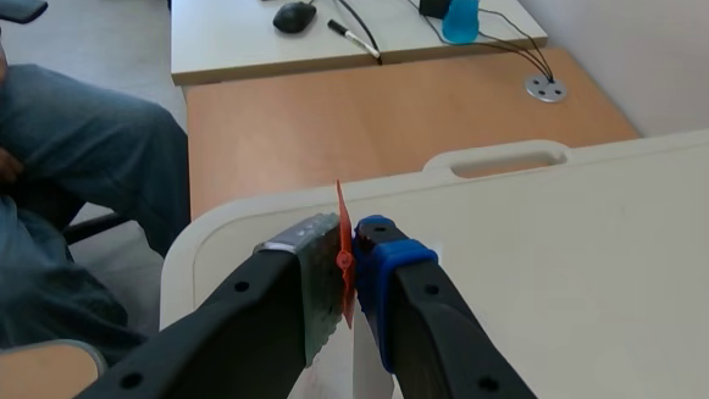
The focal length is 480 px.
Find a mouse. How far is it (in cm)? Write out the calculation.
Position in the image: (294, 17)
Edge pixels: (281, 7), (307, 25)
Span in pixels = sqrt((307 - 281)^2 + (25 - 7)^2) = 32 px
Actual span ≈ 5.6 cm
Distance from the camera = focal length * actual span / span in pixels = 480 * 5.6 / 32 = 84.0 cm
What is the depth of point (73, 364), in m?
0.481
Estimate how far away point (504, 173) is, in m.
0.382
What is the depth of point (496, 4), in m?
0.976
